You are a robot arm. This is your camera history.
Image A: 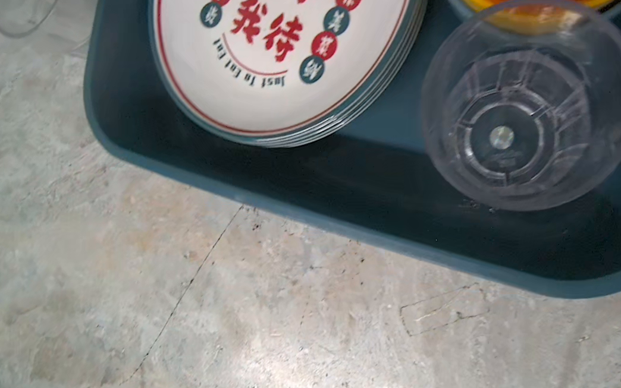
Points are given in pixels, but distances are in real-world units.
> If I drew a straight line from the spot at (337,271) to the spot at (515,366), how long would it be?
About 4.9 inches
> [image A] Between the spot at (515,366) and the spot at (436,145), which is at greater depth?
The spot at (515,366)
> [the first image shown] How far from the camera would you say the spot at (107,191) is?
About 14.6 inches
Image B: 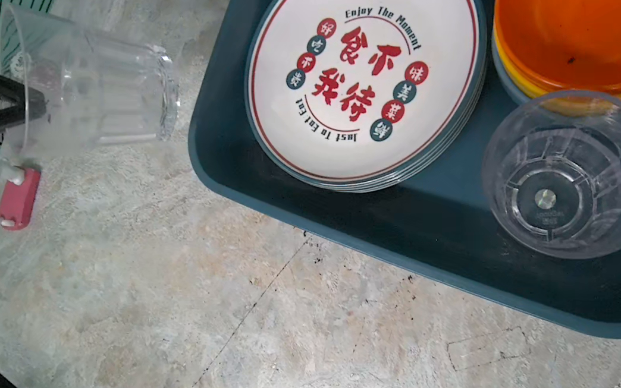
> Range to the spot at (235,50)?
About 14.0 inches
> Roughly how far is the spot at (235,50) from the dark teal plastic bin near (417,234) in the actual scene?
About 8.5 inches
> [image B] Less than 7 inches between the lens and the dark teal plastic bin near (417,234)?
No
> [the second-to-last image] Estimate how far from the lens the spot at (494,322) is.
About 9.7 inches
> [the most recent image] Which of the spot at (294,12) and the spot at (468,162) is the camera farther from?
The spot at (294,12)
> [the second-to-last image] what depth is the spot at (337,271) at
About 11.2 inches
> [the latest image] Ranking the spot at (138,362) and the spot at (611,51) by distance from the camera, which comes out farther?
The spot at (138,362)
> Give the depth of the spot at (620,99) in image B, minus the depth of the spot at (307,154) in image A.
-3.8 inches
